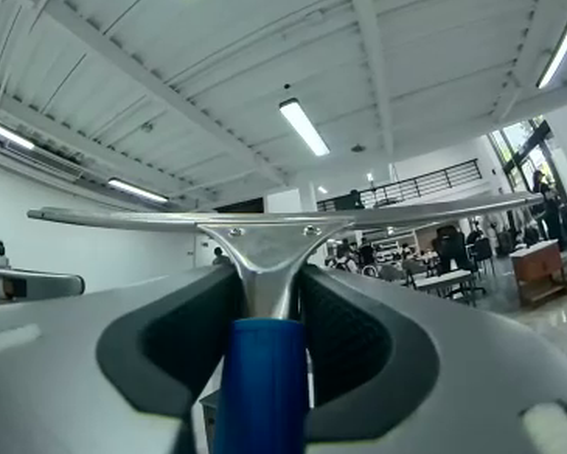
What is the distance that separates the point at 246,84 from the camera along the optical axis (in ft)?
6.464

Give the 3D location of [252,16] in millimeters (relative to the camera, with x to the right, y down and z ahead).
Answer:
(-220, -1505, 1246)

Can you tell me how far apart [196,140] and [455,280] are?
3915 millimetres

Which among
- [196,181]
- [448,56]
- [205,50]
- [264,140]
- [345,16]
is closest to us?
[345,16]

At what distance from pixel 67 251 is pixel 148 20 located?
432.6 centimetres

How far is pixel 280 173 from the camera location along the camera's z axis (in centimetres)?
410.9

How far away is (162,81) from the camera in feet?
5.844

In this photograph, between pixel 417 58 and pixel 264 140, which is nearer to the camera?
pixel 417 58

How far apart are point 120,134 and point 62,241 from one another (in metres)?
2.604

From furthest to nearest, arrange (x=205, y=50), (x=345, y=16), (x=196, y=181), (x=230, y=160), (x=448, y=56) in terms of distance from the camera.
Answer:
(x=196, y=181)
(x=230, y=160)
(x=448, y=56)
(x=205, y=50)
(x=345, y=16)

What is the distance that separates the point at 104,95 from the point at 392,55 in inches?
118.38

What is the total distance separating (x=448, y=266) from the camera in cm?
324.0

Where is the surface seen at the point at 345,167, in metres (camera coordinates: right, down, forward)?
(1.079, -0.989, 3.892)

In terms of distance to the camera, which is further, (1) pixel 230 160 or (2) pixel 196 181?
(2) pixel 196 181

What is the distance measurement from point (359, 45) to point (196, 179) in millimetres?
3578

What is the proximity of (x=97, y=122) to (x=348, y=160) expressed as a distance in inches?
151.52

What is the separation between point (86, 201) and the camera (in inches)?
151.90

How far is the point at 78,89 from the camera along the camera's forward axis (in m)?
1.648

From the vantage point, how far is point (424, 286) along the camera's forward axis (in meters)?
2.954

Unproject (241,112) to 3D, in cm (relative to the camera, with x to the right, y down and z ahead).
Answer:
(-47.8, -127.0, 240.1)

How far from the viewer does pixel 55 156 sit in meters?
2.718

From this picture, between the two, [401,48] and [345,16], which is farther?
[401,48]

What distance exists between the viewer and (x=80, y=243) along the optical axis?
3738 mm
